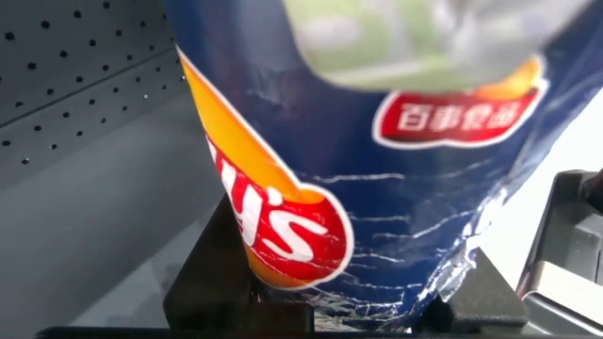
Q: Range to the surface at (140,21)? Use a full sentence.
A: Relative to the camera, the surface at (140,21) sits at a depth of 28 cm.
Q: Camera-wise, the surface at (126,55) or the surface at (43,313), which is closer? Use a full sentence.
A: Comparing the surface at (126,55) with the surface at (43,313), the nearer to the camera is the surface at (43,313).
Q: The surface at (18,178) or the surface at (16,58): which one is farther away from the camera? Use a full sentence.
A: Checking the surface at (18,178) against the surface at (16,58), the farther from the camera turns out to be the surface at (18,178).
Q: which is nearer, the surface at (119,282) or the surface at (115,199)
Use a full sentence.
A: Between the surface at (119,282) and the surface at (115,199), the one that comes first in depth is the surface at (119,282).
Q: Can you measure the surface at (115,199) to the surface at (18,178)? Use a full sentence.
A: The surface at (115,199) and the surface at (18,178) sit about 9 cm from each other.
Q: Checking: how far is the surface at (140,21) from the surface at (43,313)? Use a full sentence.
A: Measured point to point, the surface at (140,21) and the surface at (43,313) are 25 cm apart.
